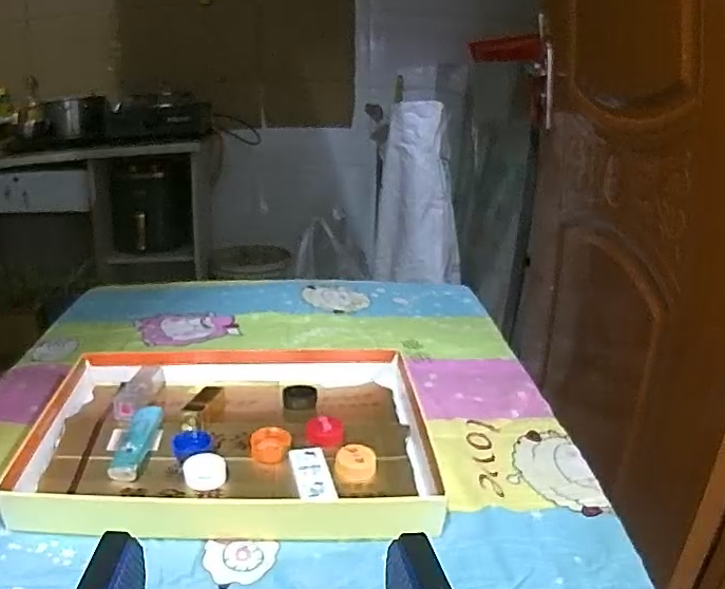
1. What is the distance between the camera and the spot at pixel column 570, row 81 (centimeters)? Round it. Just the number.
118
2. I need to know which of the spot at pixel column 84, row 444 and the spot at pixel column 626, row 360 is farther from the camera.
spot at pixel column 626, row 360
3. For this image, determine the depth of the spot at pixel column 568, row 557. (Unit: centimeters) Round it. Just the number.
39
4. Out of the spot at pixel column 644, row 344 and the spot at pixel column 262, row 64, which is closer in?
spot at pixel column 644, row 344
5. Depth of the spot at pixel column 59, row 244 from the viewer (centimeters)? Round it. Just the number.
206
